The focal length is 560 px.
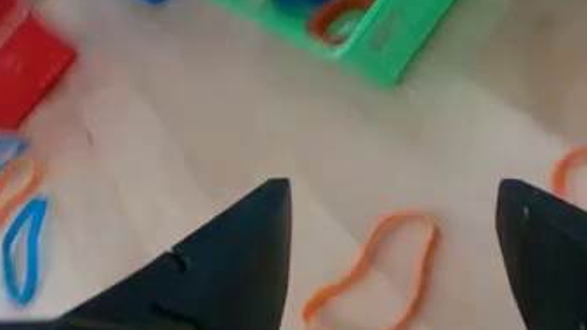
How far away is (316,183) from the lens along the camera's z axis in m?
0.289

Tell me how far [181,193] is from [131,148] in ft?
0.227

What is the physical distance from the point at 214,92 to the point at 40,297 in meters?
0.166

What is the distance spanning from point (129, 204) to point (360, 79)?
0.168 m

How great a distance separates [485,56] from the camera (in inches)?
10.27

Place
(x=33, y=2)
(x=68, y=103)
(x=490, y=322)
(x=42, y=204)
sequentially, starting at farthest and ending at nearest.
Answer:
(x=33, y=2)
(x=68, y=103)
(x=42, y=204)
(x=490, y=322)

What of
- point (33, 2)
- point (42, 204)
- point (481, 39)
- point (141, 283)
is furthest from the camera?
point (33, 2)

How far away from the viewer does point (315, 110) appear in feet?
1.016

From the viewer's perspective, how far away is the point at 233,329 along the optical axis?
7.1 cm

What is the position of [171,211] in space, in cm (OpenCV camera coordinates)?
(-7.0, 2.6, 34.2)

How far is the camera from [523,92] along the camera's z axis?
0.795 feet

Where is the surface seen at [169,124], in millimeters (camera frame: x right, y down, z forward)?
(-80, -28, 378)

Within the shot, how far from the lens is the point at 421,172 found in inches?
10.10

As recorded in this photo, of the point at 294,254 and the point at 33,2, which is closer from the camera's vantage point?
the point at 294,254

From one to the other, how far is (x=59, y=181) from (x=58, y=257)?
0.062 m

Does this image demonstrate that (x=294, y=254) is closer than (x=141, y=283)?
No

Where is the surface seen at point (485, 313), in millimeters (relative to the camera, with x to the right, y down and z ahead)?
(74, 57, 217)

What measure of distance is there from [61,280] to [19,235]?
6.9cm

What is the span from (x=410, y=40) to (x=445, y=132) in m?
0.050

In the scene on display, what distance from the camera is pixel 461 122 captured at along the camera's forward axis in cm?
25.5

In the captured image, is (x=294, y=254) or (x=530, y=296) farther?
(x=294, y=254)

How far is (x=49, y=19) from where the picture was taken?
0.549 m

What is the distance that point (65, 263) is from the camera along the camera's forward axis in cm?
37.8
